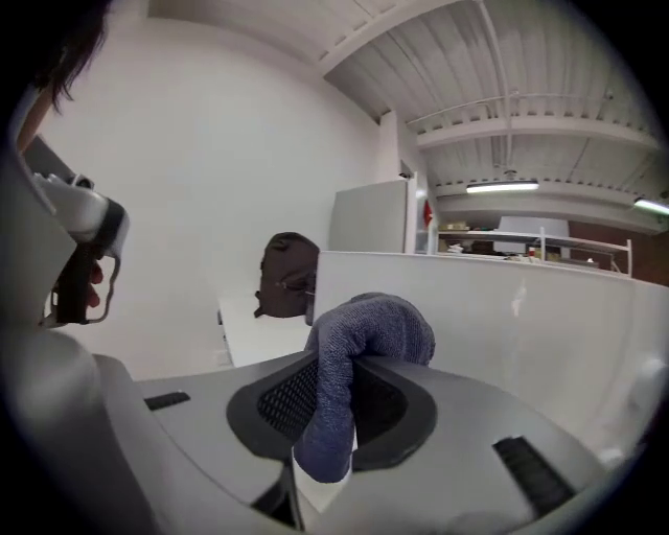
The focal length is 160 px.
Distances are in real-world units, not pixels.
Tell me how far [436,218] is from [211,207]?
371.4cm

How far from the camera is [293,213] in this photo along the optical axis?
3.130 feet

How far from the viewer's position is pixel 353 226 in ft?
3.06

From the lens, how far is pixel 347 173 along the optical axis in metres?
1.22

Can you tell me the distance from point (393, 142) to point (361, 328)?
1957mm

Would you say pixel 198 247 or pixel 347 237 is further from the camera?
pixel 347 237

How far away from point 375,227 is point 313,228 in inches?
17.42

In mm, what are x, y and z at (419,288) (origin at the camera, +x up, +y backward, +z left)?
(-19, -136, -77)

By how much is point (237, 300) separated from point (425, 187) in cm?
250.0

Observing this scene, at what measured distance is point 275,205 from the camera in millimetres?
875

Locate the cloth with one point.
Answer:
(350, 345)

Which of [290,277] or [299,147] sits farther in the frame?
[299,147]

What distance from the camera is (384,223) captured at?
81.2cm

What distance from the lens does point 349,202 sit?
0.96 meters

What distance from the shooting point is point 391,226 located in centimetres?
78.6

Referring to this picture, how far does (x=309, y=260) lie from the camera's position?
2.269ft

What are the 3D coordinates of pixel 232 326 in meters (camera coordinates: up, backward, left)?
(-0.195, -0.452, 0.349)

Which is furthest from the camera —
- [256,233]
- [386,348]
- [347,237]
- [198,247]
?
[347,237]
